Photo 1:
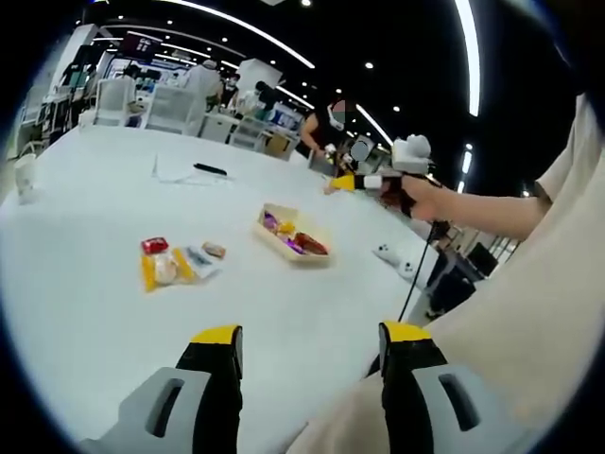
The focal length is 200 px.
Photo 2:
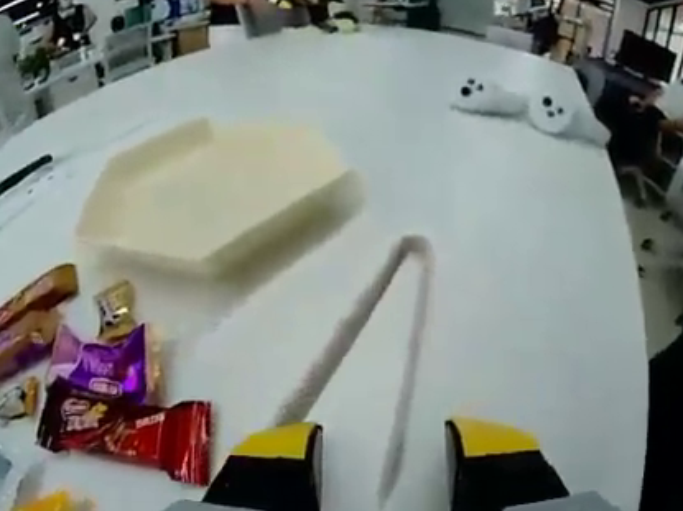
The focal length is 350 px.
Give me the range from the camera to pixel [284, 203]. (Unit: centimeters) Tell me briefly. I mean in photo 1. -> 65.8 centimeters from the camera.
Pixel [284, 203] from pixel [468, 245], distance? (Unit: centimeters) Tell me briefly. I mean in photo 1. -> It comes to 564.7 centimeters.
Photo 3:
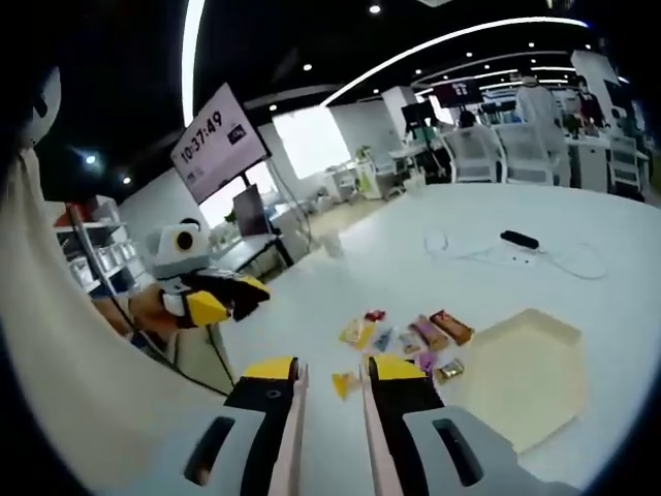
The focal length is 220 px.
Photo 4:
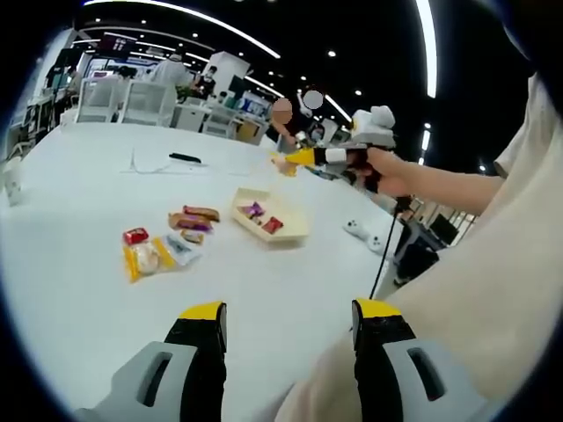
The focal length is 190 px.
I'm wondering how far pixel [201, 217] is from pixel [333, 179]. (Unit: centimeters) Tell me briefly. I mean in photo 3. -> Best guess: 290.3 centimeters.
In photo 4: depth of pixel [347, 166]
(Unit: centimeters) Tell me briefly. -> Looks like 29.3 centimeters.
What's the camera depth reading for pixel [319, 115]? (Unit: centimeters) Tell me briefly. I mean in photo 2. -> Looks like 39.8 centimeters.
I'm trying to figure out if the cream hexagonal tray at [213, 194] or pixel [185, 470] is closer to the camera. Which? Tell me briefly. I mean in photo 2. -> That's pixel [185, 470].
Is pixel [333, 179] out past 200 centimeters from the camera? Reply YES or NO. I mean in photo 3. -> YES
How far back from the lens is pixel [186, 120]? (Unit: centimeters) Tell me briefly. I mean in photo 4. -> Roughly 221.2 centimeters.
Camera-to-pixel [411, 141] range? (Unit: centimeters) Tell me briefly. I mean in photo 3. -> The camera is 361.5 centimeters from pixel [411, 141].
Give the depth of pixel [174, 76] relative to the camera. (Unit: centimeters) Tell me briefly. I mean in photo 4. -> 139.0 centimeters or so.
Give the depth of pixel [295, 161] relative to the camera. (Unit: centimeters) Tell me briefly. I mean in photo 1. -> I'd estimate 170.2 centimeters.
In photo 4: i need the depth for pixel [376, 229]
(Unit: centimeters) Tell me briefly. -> Around 91.3 centimeters.
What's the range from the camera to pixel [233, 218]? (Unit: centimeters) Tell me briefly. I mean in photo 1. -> The depth is 43.6 centimeters.
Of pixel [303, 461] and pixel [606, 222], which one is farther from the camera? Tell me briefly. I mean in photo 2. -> I'd go with pixel [606, 222].
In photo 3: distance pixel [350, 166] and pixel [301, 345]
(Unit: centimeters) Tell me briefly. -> I get 452.8 centimeters.
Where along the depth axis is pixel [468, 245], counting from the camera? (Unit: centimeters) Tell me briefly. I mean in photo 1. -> 412.9 centimeters, roughly.
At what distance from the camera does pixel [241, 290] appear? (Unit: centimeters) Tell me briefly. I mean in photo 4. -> Roughly 26.3 centimeters from the viewpoint.
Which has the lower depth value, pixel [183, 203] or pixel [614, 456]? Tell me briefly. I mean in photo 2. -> pixel [614, 456]
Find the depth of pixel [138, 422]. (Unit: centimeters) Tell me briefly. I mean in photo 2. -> I'd say 11.9 centimeters.
